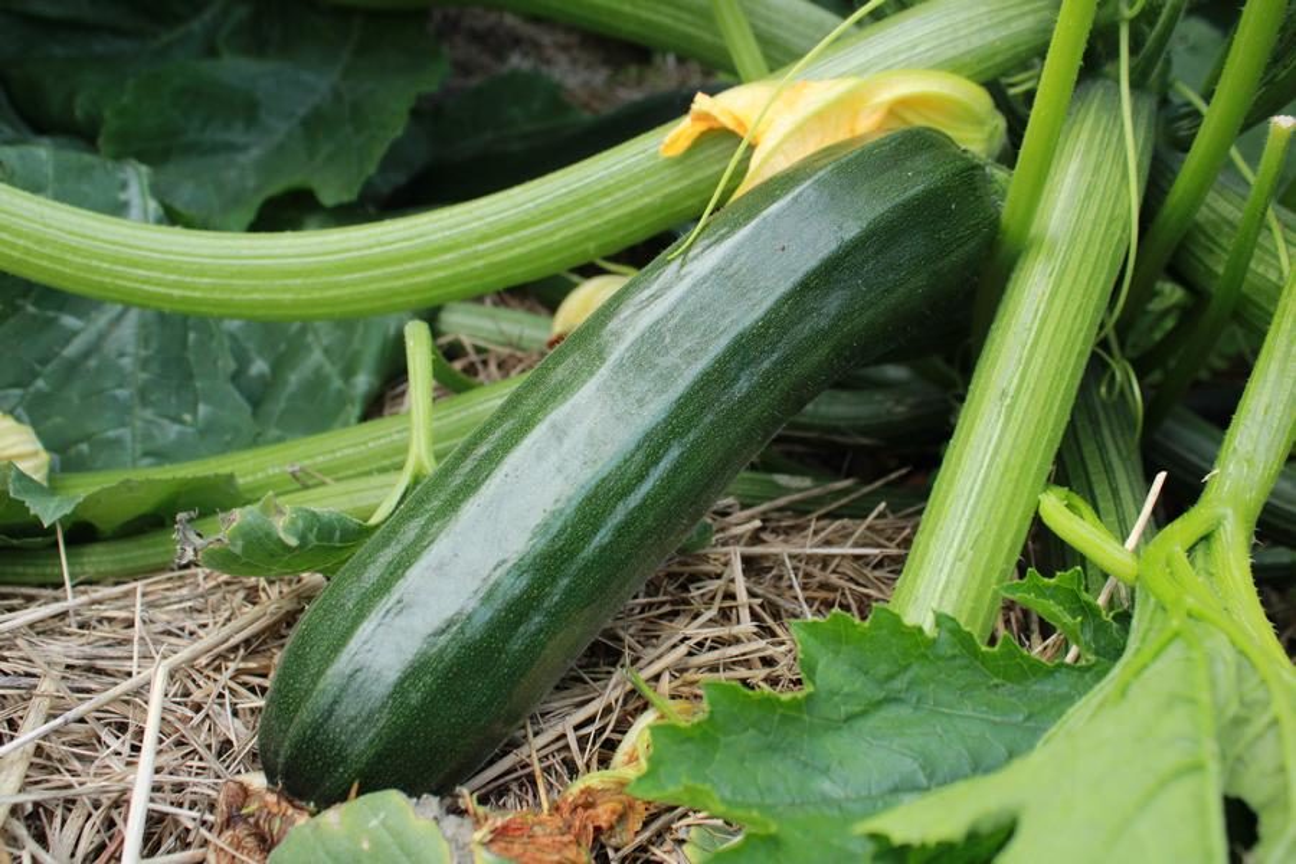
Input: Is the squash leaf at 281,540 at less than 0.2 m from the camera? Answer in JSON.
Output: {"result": false}
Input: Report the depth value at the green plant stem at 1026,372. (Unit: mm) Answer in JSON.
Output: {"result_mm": 557}
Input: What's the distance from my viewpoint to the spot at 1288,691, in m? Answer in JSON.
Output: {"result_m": 0.445}
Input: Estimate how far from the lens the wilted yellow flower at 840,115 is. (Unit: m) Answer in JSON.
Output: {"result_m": 0.592}
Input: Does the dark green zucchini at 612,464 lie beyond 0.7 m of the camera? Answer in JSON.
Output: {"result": false}
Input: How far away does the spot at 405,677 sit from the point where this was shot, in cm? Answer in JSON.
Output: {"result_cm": 51.2}
